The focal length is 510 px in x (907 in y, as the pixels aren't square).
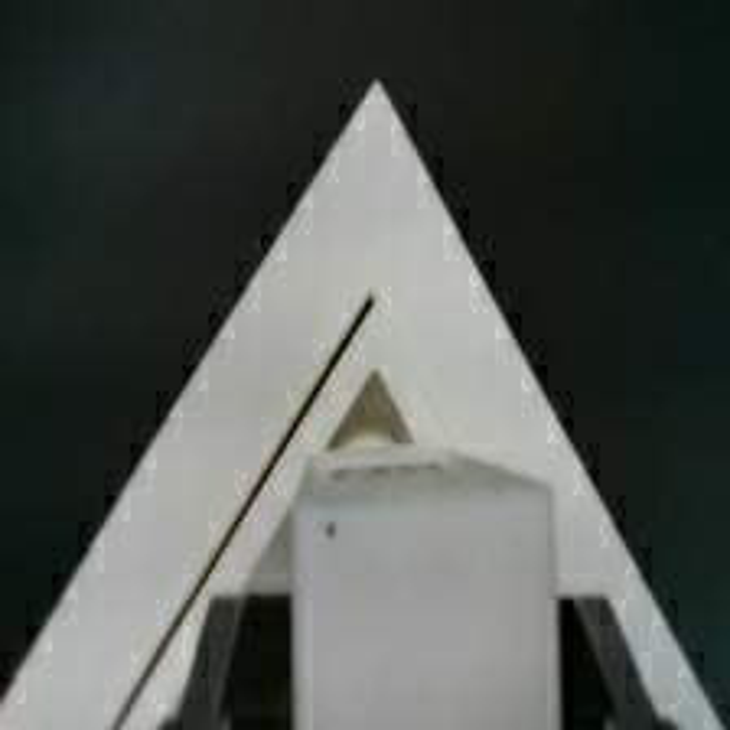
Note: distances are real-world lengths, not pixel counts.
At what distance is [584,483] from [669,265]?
0.057 meters

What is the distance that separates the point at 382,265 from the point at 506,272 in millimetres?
47

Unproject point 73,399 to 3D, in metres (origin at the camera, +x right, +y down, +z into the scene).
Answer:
(-0.087, 0.007, 0.152)

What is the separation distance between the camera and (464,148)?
0.503 feet

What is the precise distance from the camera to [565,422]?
155 millimetres

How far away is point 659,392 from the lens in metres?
0.155

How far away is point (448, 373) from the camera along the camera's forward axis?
0.412 ft

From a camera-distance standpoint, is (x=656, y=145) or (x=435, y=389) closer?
(x=435, y=389)

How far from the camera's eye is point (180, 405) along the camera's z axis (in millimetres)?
124

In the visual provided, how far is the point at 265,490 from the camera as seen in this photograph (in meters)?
0.125

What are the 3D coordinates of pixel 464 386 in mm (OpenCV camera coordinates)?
(23, 4, 126)

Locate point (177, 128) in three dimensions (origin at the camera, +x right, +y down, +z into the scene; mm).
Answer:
(-57, -38, 152)

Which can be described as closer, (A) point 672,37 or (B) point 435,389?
(B) point 435,389

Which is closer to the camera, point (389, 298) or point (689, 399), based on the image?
point (389, 298)

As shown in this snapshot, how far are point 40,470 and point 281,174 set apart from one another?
86 mm

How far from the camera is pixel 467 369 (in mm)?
126

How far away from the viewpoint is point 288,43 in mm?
152

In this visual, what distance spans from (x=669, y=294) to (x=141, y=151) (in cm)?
15.8

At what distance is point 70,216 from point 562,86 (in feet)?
0.481

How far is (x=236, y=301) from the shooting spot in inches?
6.02

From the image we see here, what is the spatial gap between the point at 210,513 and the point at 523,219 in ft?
0.327
